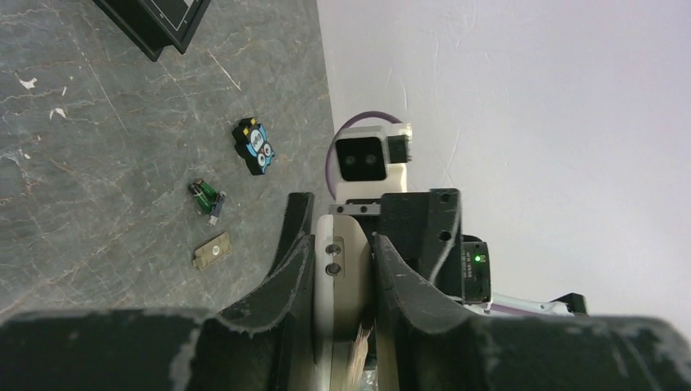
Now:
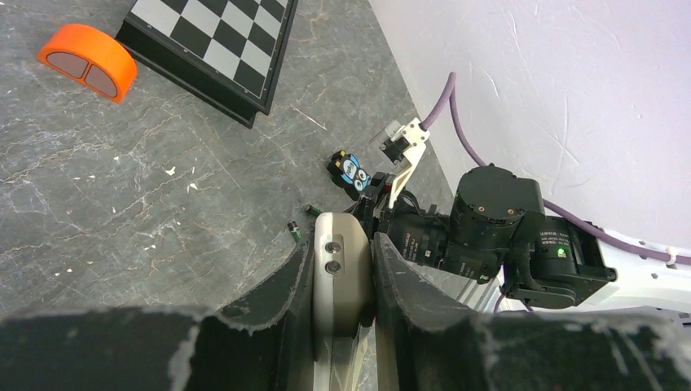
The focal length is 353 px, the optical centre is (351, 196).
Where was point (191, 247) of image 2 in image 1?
[40, 191]
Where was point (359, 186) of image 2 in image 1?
[262, 161]
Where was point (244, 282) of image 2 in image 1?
[107, 246]
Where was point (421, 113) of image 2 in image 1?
[333, 101]
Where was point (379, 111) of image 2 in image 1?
[296, 86]
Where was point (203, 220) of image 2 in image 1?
[66, 159]
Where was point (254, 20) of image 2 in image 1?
out of view
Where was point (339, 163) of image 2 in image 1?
[247, 131]
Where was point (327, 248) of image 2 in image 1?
moved
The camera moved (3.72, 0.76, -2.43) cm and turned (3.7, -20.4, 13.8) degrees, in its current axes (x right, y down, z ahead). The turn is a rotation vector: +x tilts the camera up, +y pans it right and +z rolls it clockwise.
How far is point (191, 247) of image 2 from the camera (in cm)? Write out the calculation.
Match in image 1: (40, 191)
Lens distortion: small
With the camera's turn undone = (40, 191) rotated by (-3.7, 20.4, -13.8) degrees = (222, 260)
Disparity in x = 222 - 191 = 31 px
Pixels from centre = 222 - 351 = -129 px
Depth = (focal length * move right - pixels from centre * move ahead) / disparity = (353 * 3.72 - (-129) * (-2.43)) / 31 = (1313.16 - 313.47) / 31 = 999.69 / 31 = 32.2 cm
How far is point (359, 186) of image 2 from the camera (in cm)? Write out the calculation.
Match in image 1: (262, 161)
Lens distortion: small
With the camera's turn undone = (262, 161) rotated by (-3.7, 20.4, -13.8) degrees = (386, 191)
Disparity in x = 386 - 359 = 27 px
Pixels from centre = 386 - 351 = 35 px
Depth = (focal length * move right - pixels from centre * move ahead) / disparity = (353 * 3.72 - 35 * (-2.43)) / 27 = (1313.16 - (-85.05)) / 27 = 1398.21 / 27 = 51.8 cm
